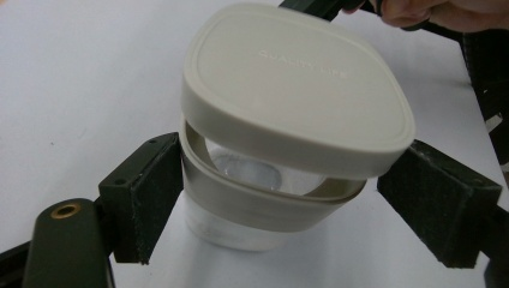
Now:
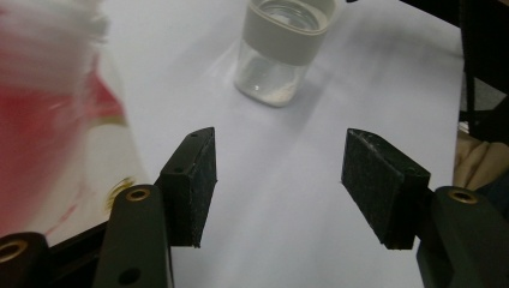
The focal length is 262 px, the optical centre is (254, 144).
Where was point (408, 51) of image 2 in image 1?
[411, 87]
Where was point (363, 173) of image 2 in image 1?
on the gripper
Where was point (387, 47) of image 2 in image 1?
hidden
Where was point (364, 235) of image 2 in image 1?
out of view
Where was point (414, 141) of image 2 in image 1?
hidden
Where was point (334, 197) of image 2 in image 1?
out of view
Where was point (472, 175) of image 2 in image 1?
out of view
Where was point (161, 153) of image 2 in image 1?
out of view
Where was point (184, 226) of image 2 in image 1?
on the gripper
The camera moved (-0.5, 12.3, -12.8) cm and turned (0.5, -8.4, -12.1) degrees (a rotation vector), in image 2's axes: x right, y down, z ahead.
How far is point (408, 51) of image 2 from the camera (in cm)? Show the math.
Same point in image 1: (411, 87)
Lens distortion: small
With the camera's turn undone = (411, 87) rotated by (-0.5, 8.4, 12.1) degrees = (478, 125)
Disparity in y = 125 − 51 = 74 px
Pixels from centre = 125 − 144 = -19 px
Depth = (focal length × move down − pixels from centre × move ahead) / disparity = (262 × 12.3 − (-19) × (-12.8)) / 74 = (3222.6 − 243.2) / 74 = 2979.4 / 74 = 40.3 cm
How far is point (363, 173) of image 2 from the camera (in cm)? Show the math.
Same point in image 1: it moves with the camera, so can't triangulate
Depth ≈ 9.0 cm
